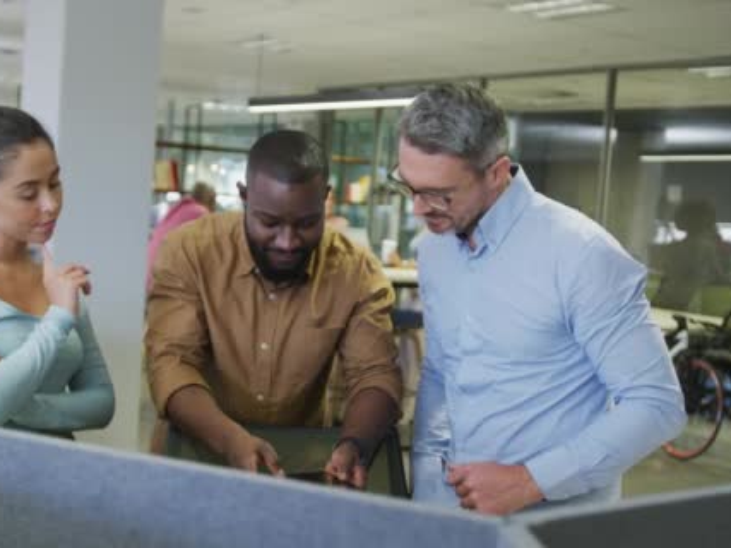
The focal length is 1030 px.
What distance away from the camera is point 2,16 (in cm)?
793

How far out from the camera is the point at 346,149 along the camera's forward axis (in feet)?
38.0

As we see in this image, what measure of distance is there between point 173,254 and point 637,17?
501 cm

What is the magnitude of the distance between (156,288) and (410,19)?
5.27 m

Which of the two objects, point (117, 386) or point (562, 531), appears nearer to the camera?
point (562, 531)

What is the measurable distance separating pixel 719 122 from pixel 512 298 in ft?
21.5

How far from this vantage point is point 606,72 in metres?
8.15

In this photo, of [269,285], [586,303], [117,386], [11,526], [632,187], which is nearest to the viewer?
[11,526]

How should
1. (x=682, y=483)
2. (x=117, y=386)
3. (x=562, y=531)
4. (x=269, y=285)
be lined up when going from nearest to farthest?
(x=562, y=531) → (x=269, y=285) → (x=117, y=386) → (x=682, y=483)

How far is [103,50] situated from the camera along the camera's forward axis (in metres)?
4.28

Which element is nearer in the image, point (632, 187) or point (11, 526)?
point (11, 526)

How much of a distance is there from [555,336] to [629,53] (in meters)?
6.34

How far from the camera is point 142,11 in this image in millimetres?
4335

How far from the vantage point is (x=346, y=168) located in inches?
452

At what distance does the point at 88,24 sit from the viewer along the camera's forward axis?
4230mm

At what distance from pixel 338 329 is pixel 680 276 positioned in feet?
21.1

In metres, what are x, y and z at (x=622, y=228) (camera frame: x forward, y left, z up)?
(8.17, -2.03, 0.36)

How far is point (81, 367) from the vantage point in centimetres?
182

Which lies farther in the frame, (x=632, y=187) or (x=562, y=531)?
(x=632, y=187)

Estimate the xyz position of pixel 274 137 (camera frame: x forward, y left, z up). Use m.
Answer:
(1.77, 0.16, 0.24)

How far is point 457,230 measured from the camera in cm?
162

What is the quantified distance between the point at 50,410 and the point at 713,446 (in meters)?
6.74

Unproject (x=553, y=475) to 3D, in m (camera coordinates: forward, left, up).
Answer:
(1.52, -0.28, -0.30)
